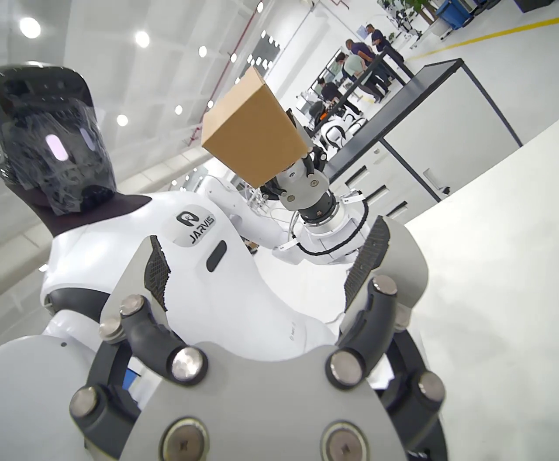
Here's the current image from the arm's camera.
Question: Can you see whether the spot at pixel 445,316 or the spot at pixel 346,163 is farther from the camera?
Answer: the spot at pixel 346,163

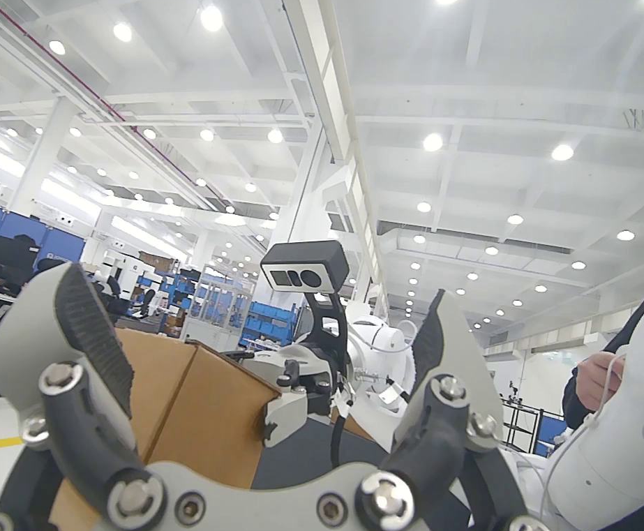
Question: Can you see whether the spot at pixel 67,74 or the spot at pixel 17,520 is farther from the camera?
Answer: the spot at pixel 67,74

